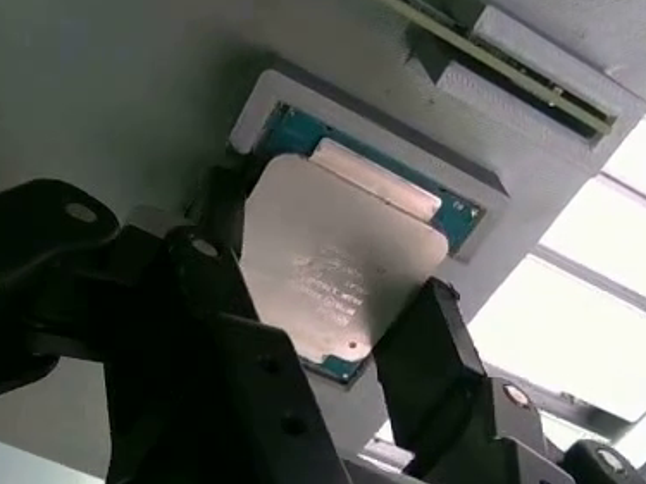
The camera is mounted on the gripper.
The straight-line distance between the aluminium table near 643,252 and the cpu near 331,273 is 3.2 in.
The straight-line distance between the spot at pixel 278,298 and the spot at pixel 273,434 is 3.0 in.
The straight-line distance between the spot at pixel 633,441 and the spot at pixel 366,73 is 5.5 in.
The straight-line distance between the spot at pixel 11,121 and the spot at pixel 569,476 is 5.0 in.
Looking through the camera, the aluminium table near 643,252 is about 6.8 in away.
